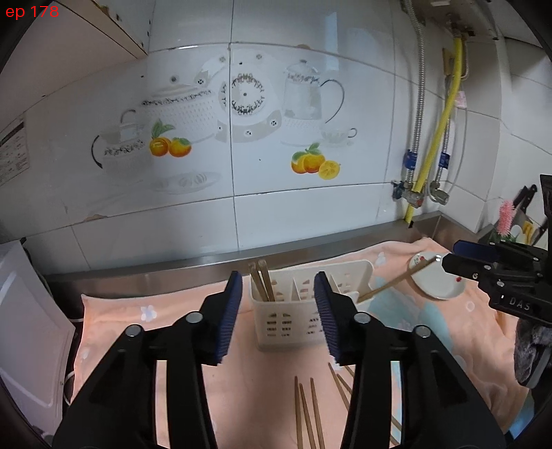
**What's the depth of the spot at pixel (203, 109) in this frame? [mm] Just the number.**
262

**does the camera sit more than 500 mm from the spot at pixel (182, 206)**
No

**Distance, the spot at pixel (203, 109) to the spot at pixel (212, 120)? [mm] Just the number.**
22

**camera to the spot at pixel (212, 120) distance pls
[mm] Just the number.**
275

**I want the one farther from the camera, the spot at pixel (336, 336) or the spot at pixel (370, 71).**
spot at pixel (370, 71)

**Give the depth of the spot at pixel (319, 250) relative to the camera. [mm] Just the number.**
429

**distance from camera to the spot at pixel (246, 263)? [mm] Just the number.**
383

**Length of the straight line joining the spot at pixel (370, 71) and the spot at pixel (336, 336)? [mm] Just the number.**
430

